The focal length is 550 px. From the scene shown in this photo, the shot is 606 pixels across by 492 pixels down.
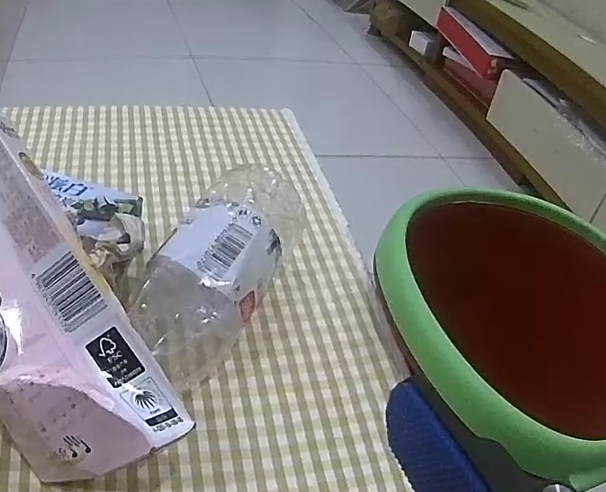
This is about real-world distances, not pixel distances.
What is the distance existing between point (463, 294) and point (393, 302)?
0.619 ft

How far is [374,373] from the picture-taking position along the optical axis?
1.006 ft

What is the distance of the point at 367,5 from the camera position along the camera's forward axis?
2.337 meters

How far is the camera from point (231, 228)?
28.5cm

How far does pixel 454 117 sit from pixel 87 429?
5.558 ft

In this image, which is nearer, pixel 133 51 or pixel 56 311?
pixel 56 311

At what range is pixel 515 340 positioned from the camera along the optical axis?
1.584 feet

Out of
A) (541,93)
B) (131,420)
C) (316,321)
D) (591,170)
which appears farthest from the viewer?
(541,93)

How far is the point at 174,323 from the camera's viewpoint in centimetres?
26.8

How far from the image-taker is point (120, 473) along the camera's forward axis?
0.739ft

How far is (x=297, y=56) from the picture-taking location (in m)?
1.796

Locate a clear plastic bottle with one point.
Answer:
(218, 264)

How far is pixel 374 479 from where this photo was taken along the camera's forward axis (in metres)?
0.256

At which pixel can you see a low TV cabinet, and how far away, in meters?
(563, 78), 1.240 meters

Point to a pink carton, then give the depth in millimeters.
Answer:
[25,291], 191 millimeters

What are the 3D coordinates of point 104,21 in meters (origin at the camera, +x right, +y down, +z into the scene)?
(-0.695, -0.833, 1.775)

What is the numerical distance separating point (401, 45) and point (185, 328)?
1882 mm

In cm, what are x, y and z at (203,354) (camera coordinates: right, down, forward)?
(-5.1, 5.7, 27.8)

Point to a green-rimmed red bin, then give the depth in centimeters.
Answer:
(529, 327), 47.7 centimeters

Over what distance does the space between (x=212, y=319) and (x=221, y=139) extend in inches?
8.98

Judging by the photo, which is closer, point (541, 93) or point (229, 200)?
point (229, 200)
